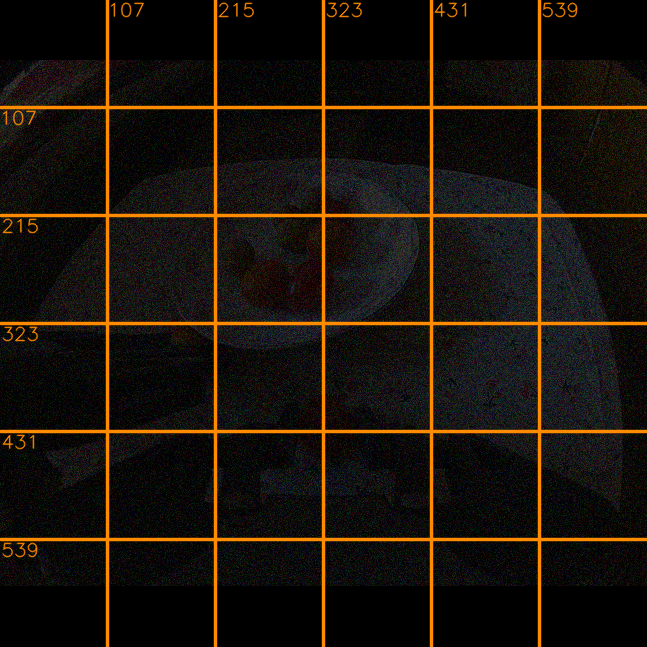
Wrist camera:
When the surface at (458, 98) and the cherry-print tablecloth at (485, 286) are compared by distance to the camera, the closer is the cherry-print tablecloth at (485, 286).
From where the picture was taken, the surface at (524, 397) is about 161 millimeters away.
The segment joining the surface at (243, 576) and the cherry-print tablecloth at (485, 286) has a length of 228 millimeters.
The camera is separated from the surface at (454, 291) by 204 millimeters.
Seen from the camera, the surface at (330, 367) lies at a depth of 188 millimeters.
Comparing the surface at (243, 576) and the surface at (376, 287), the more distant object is the surface at (376, 287).
